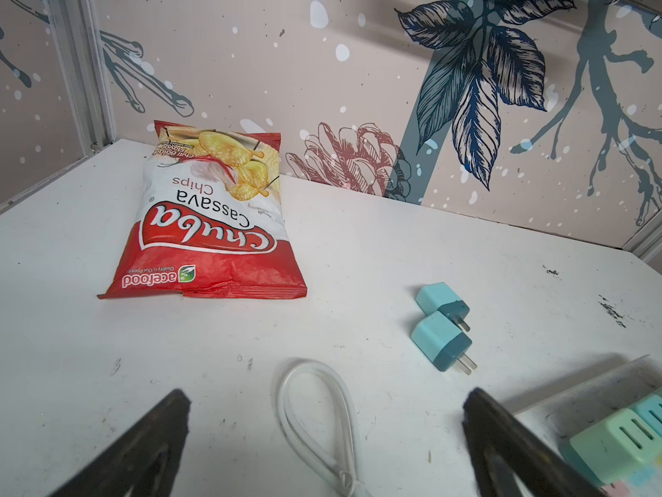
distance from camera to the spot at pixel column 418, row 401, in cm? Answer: About 25.5 centimetres.
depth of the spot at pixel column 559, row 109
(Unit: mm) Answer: About 536 millimetres.
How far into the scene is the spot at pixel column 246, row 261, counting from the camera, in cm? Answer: About 28.5 centimetres.
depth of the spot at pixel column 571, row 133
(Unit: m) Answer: About 0.561 metres.
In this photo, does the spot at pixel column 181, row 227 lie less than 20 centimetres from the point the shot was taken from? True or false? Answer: False.
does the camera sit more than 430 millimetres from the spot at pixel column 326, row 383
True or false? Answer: False.
